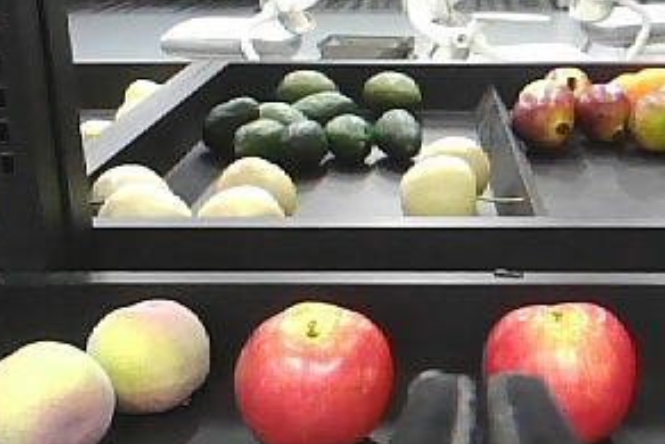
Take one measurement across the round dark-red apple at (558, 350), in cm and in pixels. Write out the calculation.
True size: about 9.5 cm
Opposite edges: (506, 315), (632, 401)
Size in pixels = sqrt((632 - 506)^2 + (401 - 315)^2) = 153 px
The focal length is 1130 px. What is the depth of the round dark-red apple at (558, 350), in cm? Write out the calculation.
Depth = focal length * true size / size in pixels = 1130 * 9.5 / 153 = 70.2 cm
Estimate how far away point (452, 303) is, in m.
0.805
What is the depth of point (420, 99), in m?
1.533
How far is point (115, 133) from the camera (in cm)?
120.5
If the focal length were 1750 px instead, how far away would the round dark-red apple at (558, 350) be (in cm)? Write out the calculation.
Depth = focal length * true size / size in pixels = 1750 * 9.5 / 153 = 108.7 cm
